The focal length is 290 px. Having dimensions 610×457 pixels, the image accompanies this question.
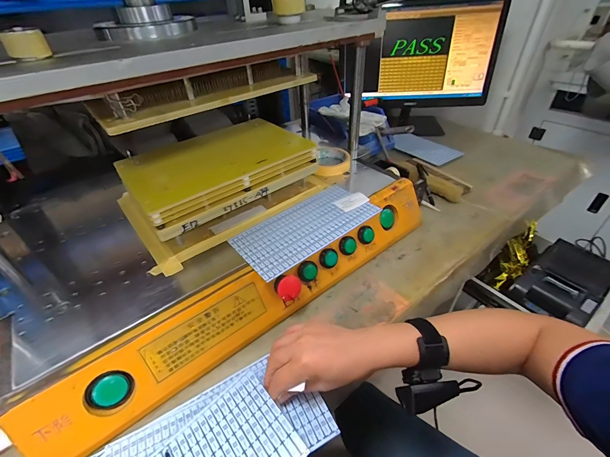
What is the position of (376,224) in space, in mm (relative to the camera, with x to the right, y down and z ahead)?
(129, -8, 534)

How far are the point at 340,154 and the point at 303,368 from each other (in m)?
0.467

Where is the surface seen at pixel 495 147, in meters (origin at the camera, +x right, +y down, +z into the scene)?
(0.526, -0.224, 0.813)

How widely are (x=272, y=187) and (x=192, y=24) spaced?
0.263 metres

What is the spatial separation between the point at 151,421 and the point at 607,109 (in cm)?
139.8

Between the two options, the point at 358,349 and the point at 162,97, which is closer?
the point at 358,349

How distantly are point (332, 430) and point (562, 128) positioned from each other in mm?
1388

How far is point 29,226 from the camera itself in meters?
0.708

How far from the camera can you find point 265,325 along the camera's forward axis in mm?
430

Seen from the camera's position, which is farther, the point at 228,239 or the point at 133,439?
the point at 228,239

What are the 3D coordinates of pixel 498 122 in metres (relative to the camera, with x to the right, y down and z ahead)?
(0.640, -0.351, 0.976)

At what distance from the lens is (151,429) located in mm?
342

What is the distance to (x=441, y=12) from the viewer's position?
77.0cm

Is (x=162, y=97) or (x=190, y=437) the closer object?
(x=190, y=437)

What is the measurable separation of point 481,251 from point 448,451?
0.354 meters

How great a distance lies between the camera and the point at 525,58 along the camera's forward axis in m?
0.855

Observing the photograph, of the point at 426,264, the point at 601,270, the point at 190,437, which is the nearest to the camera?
the point at 190,437

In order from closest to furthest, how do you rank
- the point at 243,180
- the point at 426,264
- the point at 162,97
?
the point at 162,97
the point at 243,180
the point at 426,264

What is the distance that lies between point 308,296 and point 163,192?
26.1 cm

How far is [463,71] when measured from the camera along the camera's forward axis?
0.821m

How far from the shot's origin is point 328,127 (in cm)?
77.3

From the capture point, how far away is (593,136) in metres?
1.089

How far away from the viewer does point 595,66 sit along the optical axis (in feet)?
2.727
